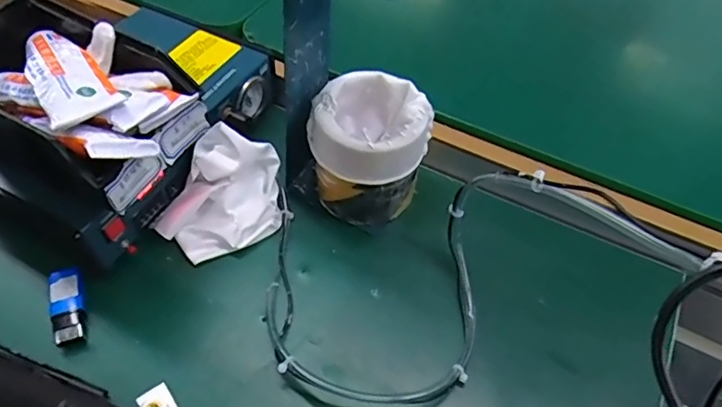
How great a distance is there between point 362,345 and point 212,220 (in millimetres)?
157

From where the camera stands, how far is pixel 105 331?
0.389m

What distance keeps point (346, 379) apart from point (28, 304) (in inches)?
9.57

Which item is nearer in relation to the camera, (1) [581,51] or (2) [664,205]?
(2) [664,205]

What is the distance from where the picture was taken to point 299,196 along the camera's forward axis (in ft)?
1.549

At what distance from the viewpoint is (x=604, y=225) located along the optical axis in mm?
455

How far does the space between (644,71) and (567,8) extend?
16.5 cm

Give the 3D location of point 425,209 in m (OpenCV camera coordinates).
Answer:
(0.057, 0.005, 0.478)

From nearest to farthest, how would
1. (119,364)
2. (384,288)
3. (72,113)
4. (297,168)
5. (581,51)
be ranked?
(72,113) < (119,364) < (384,288) < (297,168) < (581,51)

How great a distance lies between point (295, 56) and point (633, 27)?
664 mm

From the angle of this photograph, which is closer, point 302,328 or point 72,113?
point 72,113

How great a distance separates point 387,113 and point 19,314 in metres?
0.316

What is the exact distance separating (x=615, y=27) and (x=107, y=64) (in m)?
0.761

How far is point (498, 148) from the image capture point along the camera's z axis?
1.545 ft

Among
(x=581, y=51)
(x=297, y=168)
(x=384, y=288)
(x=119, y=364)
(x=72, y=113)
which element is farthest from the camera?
(x=581, y=51)

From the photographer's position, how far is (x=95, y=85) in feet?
1.150

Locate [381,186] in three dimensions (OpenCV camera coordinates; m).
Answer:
(0.016, -0.014, 0.417)

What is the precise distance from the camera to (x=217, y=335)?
0.393 m

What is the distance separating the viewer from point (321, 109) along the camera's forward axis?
1.332 feet

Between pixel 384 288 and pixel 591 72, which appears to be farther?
pixel 591 72

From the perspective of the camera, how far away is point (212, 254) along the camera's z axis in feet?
1.416

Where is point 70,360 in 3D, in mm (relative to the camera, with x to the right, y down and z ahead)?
(-201, 108, 372)

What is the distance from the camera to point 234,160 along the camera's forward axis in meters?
0.432
